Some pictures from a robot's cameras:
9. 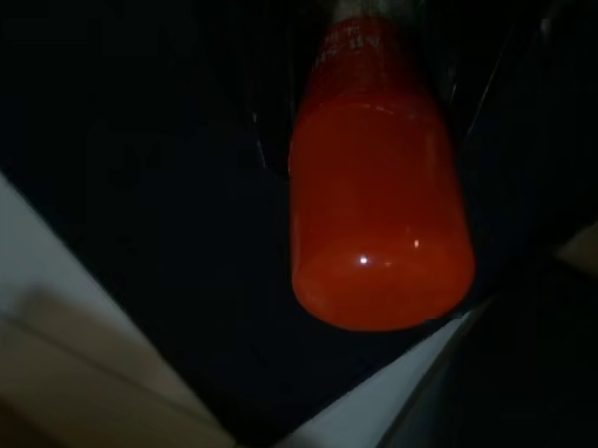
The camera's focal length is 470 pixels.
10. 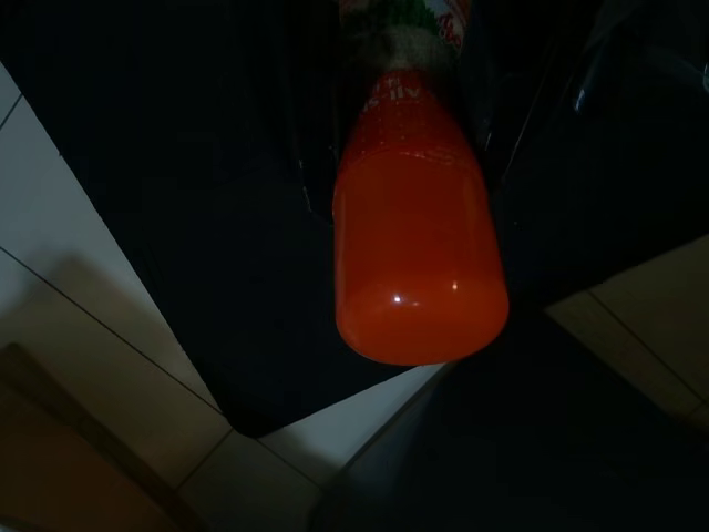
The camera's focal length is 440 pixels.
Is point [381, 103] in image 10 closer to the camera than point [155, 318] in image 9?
Yep.
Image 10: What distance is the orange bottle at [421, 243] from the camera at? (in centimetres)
6.2 cm.
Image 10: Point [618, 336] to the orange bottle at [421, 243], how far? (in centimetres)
81.6 cm.
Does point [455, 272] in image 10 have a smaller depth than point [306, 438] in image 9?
Yep.
